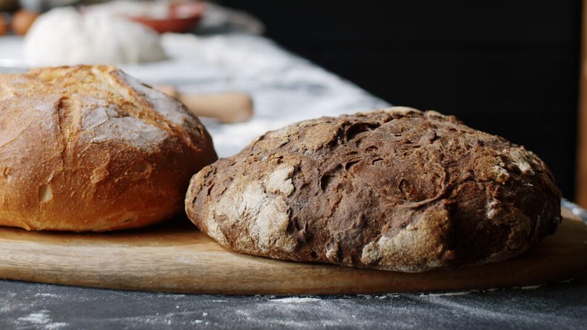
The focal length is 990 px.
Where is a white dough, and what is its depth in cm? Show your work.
Position in the image: (89, 40)
Opposite edges: (25, 38), (160, 44)
Size in the image = √((160 − 25)² + (44 − 38)²) = 135 px
Actual size ≈ 18.0 cm
Distance from the camera = focal length × actual size / size in the image = 990 × 18.0 / 135 = 132.0 cm
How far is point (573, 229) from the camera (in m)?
0.709
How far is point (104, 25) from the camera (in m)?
1.323
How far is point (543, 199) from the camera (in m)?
0.657
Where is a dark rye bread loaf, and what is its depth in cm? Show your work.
Position in the image: (377, 193)
Opposite edges: (188, 193), (559, 193)
Size in the image = 559 − 188 = 371 px
Actual size ≈ 24.3 cm
Distance from the camera = focal length × actual size / size in the image = 990 × 24.3 / 371 = 64.8 cm
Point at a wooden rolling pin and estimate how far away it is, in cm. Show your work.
Position in the image: (215, 104)
Opposite edges: (153, 87), (252, 112)
Size in the image = √((252 − 153)² + (112 − 87)²) = 102 px
Actual size ≈ 10.8 cm
Distance from the camera = focal length × actual size / size in the image = 990 × 10.8 / 102 = 104.8 cm
